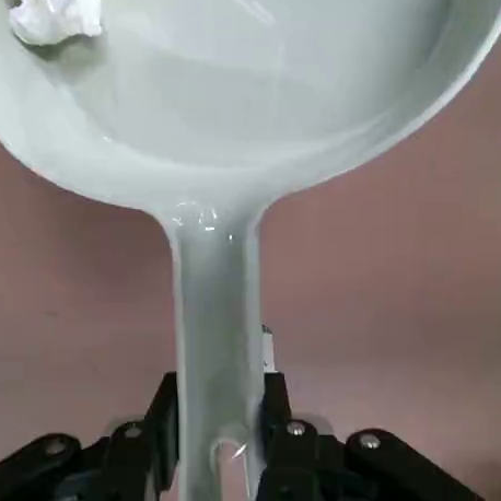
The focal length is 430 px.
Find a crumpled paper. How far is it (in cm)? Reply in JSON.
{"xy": [55, 8], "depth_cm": 18.7}
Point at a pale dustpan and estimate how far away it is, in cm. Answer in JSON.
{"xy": [228, 142], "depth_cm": 19.2}
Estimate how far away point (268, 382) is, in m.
0.137
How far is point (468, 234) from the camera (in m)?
0.473
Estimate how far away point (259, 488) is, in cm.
7.8
